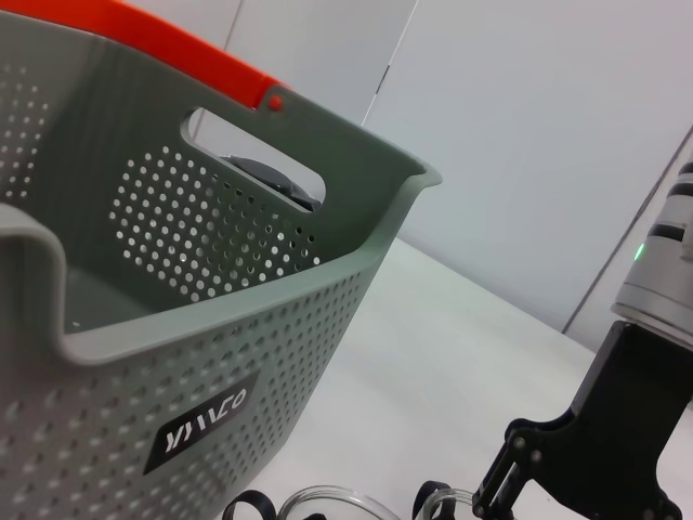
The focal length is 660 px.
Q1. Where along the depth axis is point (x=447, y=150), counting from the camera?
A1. 909 millimeters.

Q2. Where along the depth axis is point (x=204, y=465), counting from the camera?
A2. 259 millimeters.

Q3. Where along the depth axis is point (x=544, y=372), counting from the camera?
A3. 705 millimeters.

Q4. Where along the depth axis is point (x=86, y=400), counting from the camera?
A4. 168 millimeters.

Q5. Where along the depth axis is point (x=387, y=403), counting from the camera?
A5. 506 millimeters.

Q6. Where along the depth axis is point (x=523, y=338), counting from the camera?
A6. 770 millimeters.

